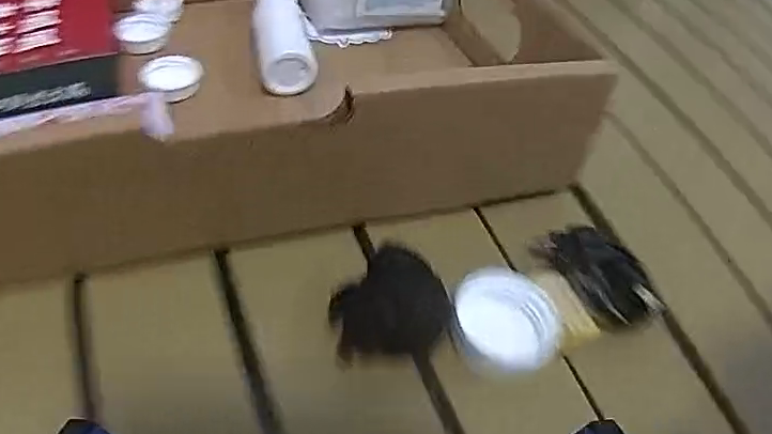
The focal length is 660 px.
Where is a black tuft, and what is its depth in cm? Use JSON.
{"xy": [388, 307], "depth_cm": 21.6}
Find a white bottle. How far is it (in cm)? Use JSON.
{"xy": [281, 50], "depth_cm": 30.8}
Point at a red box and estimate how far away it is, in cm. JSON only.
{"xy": [19, 40], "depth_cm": 28.7}
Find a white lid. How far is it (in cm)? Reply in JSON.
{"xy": [506, 318], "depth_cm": 22.9}
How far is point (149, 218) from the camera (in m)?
0.229
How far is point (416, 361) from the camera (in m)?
0.234
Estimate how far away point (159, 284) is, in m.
0.244
